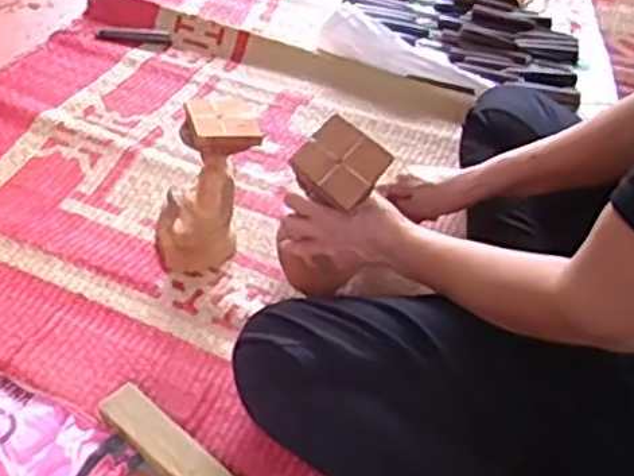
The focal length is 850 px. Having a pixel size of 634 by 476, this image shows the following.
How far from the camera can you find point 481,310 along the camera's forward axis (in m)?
0.715

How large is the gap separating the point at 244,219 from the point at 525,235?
0.328m

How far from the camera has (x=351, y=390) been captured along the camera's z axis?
0.712 m

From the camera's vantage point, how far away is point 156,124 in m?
1.157

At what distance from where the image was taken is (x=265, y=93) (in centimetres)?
122.4

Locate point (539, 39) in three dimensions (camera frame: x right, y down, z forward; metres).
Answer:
(0.366, -0.326, 1.392)

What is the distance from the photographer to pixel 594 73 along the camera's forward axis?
1.359m

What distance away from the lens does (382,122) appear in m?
1.197

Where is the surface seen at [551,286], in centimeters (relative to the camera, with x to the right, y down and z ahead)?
(17.5, 3.6, 64.5)

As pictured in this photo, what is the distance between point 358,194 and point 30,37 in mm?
740

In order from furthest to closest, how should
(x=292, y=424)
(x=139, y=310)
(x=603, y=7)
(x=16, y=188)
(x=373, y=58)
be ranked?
(x=603, y=7), (x=373, y=58), (x=16, y=188), (x=139, y=310), (x=292, y=424)

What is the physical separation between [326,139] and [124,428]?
32.7 cm

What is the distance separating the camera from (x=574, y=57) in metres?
1.383

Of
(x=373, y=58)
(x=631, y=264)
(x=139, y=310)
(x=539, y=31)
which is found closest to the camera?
(x=631, y=264)

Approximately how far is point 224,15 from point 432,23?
1.142 feet

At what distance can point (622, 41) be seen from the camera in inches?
58.19

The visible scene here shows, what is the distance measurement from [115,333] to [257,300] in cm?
15.4

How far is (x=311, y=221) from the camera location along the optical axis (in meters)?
0.843

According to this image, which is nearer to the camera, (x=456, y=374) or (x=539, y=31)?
(x=456, y=374)

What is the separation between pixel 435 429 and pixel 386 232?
19.3cm

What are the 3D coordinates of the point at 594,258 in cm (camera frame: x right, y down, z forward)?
(19.6, 1.4, 60.7)

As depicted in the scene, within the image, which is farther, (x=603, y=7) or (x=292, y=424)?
(x=603, y=7)

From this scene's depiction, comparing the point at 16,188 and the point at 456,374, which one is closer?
the point at 456,374
